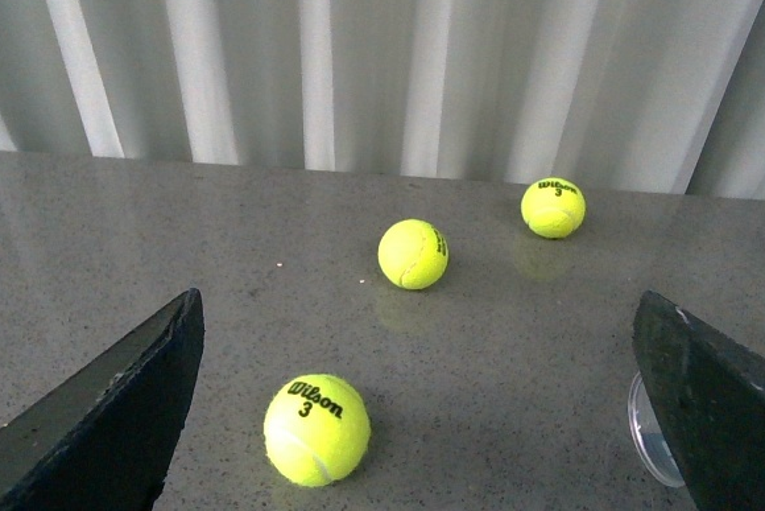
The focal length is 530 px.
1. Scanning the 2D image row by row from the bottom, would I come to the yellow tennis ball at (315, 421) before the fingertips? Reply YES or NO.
YES.
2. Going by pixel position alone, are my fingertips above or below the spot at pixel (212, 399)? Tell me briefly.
The fingertips appear above the spot at pixel (212, 399) in the picture.
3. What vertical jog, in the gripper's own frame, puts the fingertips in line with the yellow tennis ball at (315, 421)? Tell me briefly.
You'd move 21.1 centimetres down.
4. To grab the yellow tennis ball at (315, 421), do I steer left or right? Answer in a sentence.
The lateral correction needed for the yellow tennis ball at (315, 421) is to the left.
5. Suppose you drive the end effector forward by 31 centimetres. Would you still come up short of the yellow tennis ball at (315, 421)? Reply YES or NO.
NO.
